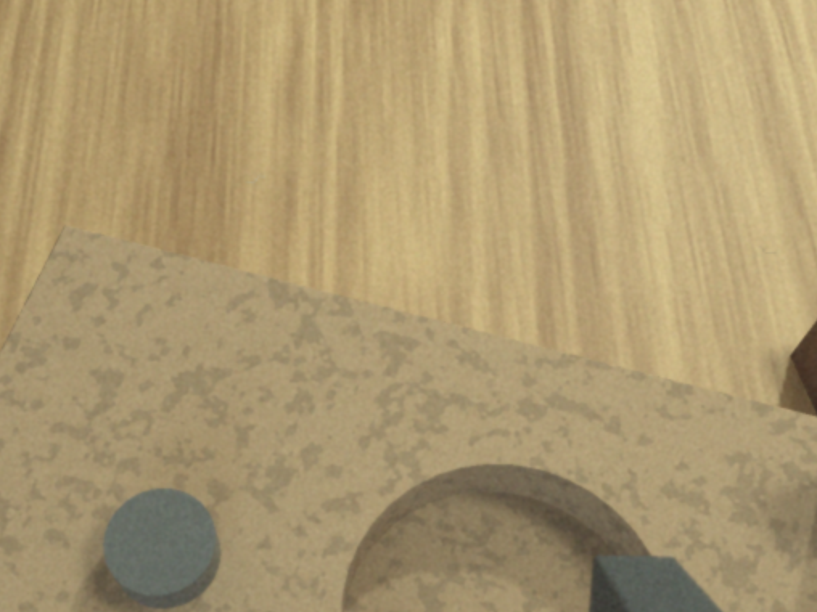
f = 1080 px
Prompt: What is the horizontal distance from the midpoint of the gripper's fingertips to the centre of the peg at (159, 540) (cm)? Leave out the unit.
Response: 3.3

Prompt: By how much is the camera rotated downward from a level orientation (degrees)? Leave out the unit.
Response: 59

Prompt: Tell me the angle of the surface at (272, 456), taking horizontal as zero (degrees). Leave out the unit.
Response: 0

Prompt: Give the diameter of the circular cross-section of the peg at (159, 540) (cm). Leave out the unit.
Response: 1.6

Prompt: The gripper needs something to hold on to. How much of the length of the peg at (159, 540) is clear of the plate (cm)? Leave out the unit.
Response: 0.7

